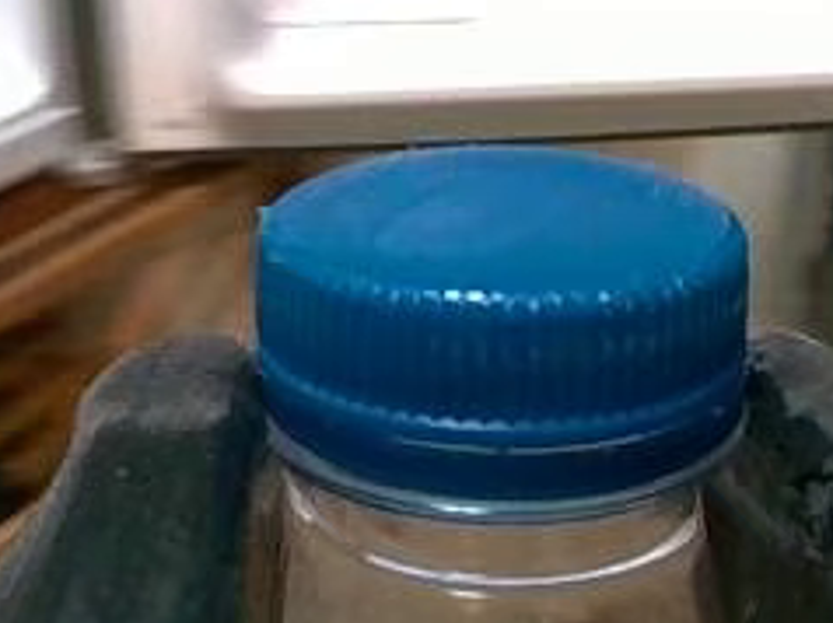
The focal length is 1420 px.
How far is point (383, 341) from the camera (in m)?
0.074
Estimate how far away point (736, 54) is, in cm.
55.6
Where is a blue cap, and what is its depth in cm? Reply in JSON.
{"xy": [505, 316], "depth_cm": 7.2}
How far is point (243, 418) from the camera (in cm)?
8.0
